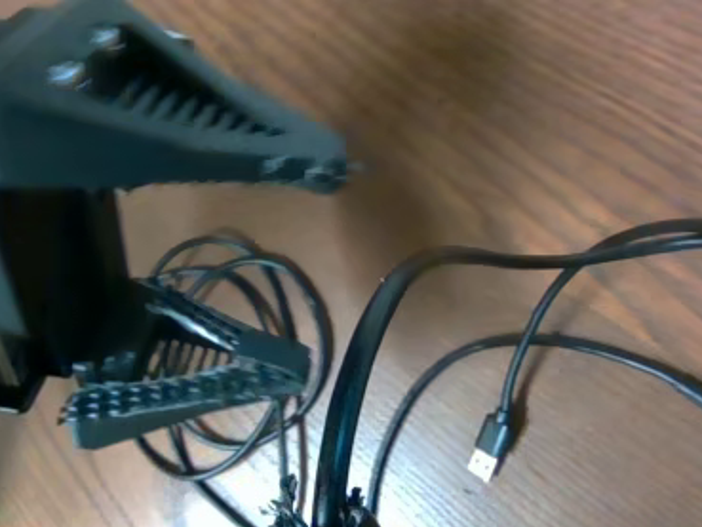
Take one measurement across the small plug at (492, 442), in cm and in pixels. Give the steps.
True span ≈ 3.3 cm
Endpoints: (473, 472), (509, 416)
Apparent span = sqrt((509 - 473)^2 + (472 - 416)^2) = 67 px
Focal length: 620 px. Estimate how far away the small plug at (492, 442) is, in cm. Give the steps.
Distance from the camera = focal length * true span / apparent span = 620 * 3.3 / 67 = 30.5 cm
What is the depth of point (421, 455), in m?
0.311
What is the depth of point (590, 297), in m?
0.289
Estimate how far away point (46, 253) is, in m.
0.166
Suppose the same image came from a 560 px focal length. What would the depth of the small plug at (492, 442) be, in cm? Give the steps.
Distance from the camera = focal length * true span / apparent span = 560 * 3.3 / 67 = 27.6 cm
